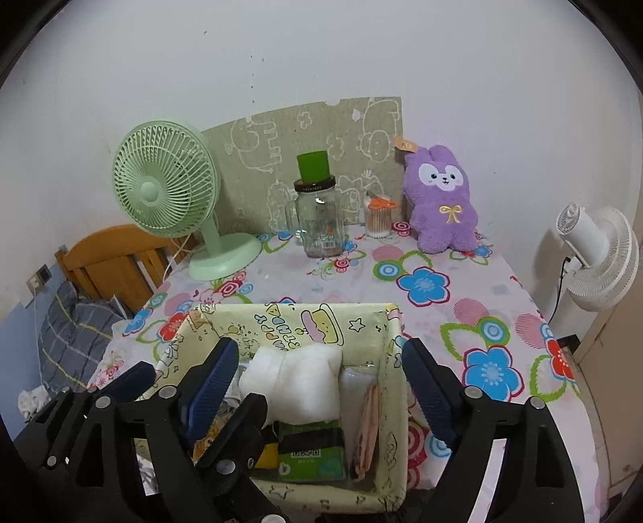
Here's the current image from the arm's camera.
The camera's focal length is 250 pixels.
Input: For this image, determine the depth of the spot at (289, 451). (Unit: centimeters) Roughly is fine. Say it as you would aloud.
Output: Sixteen centimetres.
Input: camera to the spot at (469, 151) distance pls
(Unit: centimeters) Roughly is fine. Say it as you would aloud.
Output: Forty-two centimetres.
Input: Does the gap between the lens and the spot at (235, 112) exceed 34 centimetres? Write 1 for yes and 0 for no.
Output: 1
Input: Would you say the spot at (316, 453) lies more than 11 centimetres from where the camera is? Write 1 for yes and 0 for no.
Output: 1
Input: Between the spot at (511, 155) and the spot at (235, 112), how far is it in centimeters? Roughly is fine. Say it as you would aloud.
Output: Sixty-four centimetres.
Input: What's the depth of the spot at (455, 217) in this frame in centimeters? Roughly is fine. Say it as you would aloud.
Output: Thirty-eight centimetres.
